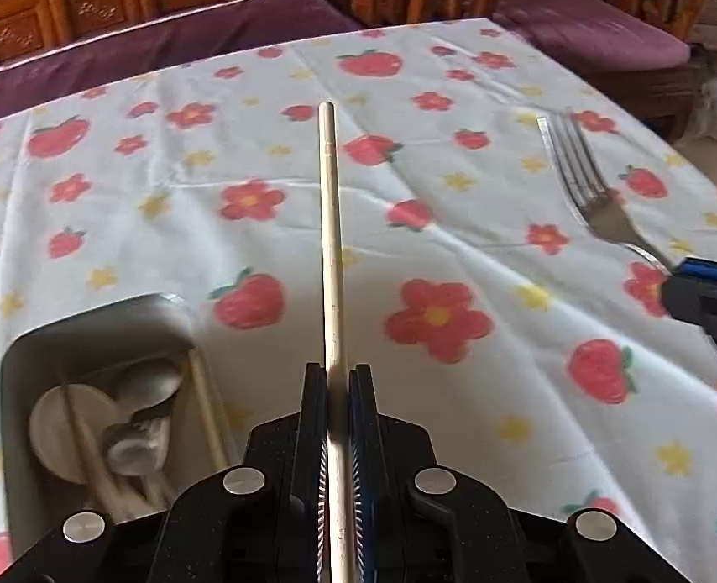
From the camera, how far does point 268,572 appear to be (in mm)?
69

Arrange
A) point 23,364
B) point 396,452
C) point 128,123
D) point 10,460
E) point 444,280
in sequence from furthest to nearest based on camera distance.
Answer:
point 128,123 → point 444,280 → point 23,364 → point 10,460 → point 396,452

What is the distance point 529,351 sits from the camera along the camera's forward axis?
12.64 inches

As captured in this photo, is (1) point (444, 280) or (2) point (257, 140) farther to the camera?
(2) point (257, 140)

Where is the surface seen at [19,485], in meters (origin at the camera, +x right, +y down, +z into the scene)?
(-0.172, 0.105, 0.212)

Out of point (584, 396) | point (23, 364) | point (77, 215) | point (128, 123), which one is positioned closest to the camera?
point (23, 364)

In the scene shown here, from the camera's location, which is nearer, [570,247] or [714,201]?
[570,247]

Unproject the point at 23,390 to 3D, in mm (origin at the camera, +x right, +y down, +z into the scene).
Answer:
(-193, 61, 252)

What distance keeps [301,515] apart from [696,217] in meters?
0.482

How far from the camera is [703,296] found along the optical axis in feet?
0.505

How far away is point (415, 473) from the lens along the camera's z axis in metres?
0.084

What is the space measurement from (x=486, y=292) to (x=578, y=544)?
29.5cm

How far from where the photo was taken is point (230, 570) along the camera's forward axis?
6.7 cm

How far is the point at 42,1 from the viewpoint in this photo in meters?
0.911

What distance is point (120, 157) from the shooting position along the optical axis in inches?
18.21

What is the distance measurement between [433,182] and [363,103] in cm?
15.1

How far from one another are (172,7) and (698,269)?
125.6 cm

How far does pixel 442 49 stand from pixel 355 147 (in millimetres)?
271

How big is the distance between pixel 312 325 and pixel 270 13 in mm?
918

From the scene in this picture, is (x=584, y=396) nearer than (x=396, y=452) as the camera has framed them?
No

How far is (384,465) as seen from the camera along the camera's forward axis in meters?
0.088

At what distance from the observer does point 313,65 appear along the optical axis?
1.925ft

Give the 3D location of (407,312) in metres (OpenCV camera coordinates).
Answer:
(0.033, 0.014, 0.343)
